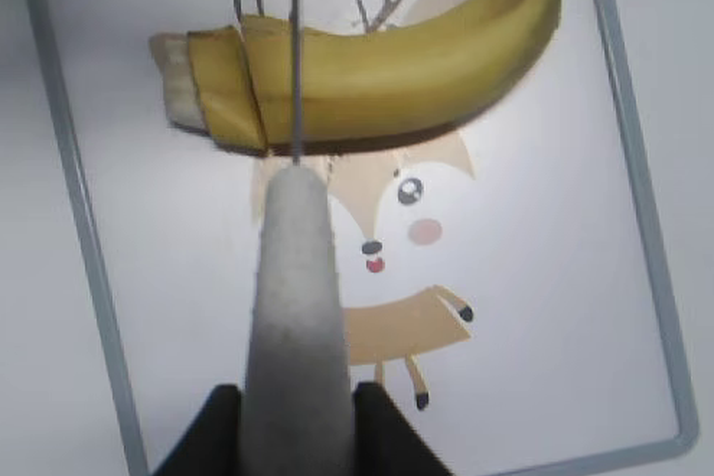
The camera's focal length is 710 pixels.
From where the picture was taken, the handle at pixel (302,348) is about 4 inches away.
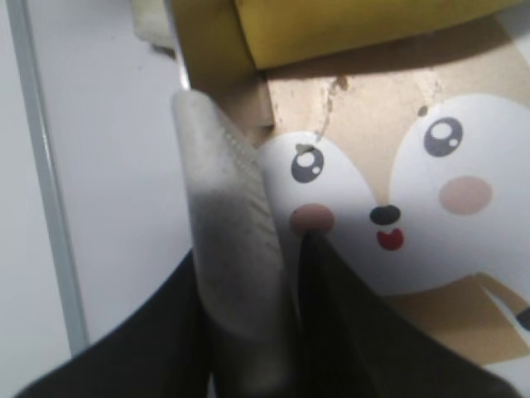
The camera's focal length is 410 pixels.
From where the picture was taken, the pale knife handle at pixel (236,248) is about 3 inches away.
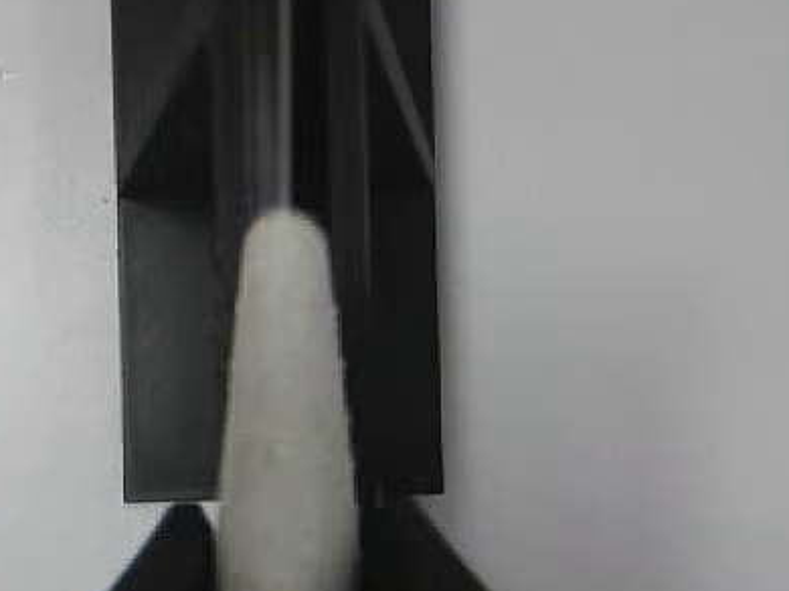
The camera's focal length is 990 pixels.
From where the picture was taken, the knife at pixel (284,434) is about 4 inches away.
